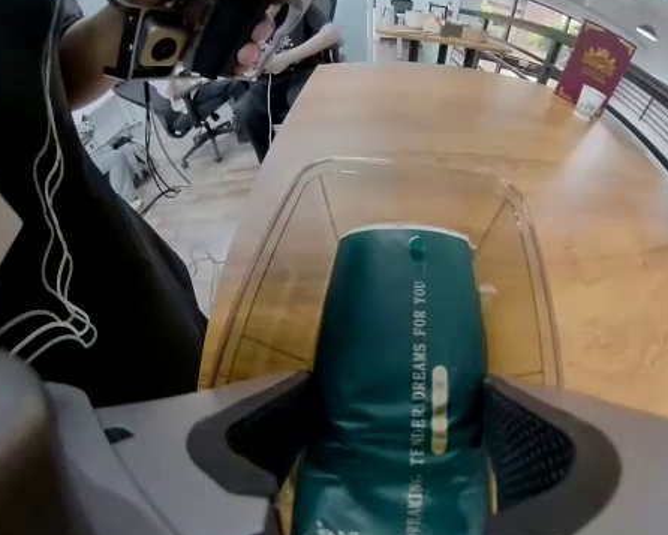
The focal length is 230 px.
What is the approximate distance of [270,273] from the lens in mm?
238

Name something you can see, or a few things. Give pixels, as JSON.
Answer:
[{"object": "dark green tissue pack", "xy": [408, 391]}, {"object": "clear plastic holder", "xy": [300, 206]}]

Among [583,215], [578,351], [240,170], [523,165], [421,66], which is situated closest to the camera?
[578,351]

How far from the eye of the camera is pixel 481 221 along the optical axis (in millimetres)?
220

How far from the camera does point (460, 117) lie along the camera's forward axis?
33.3cm

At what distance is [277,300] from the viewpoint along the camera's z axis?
0.22m

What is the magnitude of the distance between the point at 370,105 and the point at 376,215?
29.3cm

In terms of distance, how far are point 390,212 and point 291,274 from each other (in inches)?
5.07

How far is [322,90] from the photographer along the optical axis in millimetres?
452

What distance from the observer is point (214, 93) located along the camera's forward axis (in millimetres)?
1276

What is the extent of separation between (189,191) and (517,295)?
6.039ft

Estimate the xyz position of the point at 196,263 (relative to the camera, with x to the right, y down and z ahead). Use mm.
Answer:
(-722, -22, 1150)

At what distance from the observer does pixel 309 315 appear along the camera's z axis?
21.0 cm

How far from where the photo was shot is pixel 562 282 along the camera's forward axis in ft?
0.54

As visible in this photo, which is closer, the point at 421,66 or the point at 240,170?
the point at 421,66

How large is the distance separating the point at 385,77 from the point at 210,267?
1.10 metres

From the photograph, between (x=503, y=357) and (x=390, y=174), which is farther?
(x=390, y=174)

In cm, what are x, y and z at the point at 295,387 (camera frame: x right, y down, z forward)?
(-1.5, 4.3, 7.8)
